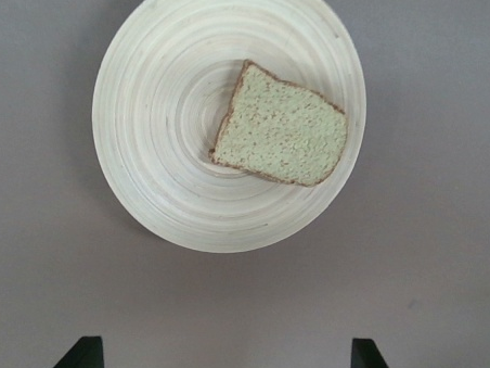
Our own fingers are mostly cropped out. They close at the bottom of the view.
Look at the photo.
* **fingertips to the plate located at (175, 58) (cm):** 34.8
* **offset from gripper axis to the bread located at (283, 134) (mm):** 43 right / 114 up
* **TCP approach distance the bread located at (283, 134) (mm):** 326
